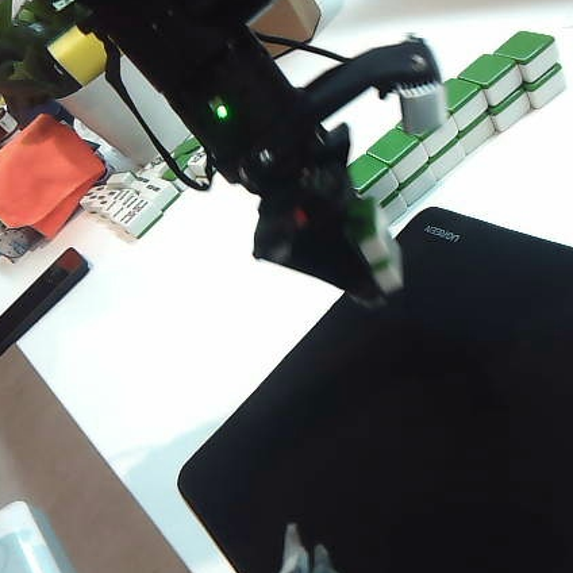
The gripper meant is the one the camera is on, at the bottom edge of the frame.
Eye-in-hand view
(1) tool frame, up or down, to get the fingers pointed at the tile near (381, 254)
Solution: down
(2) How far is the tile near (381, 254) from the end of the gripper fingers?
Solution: 266mm
